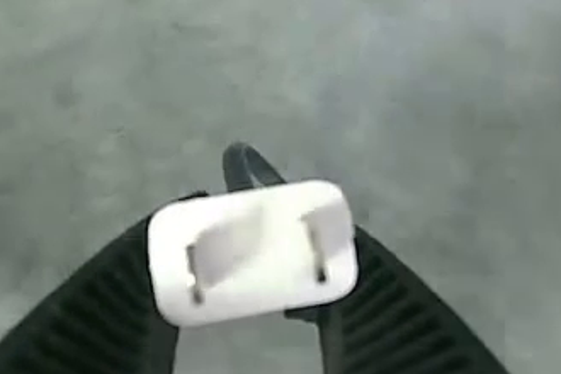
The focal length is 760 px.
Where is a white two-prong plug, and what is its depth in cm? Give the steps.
Position in the image: (266, 250)
Edge pixels: (149, 269), (353, 237)
Size in pixels = sqrt((353 - 149)**2 + (269 - 237)**2) = 206 px
Real size ~ 2.8 cm
Distance = focal length * real size / size in pixels = 760 * 2.8 / 206 = 10.3 cm
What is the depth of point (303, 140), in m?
0.247
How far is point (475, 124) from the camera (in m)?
0.253
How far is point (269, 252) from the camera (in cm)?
10.7
